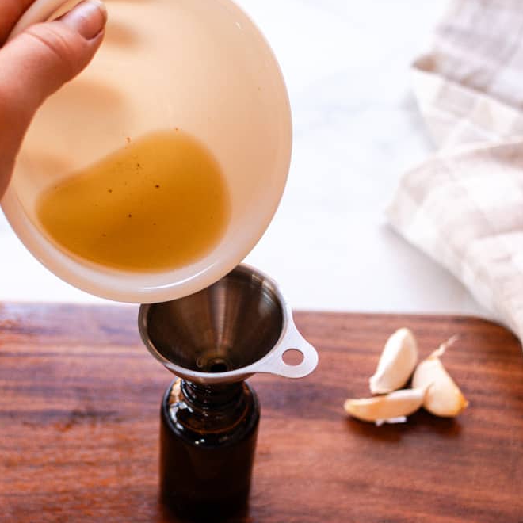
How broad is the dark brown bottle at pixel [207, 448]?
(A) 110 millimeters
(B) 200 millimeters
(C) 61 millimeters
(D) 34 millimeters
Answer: (D)
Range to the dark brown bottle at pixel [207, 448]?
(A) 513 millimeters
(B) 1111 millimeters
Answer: (A)
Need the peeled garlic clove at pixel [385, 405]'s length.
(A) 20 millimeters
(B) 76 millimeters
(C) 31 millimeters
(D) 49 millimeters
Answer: (C)
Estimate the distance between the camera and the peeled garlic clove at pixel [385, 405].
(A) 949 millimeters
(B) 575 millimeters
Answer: (B)
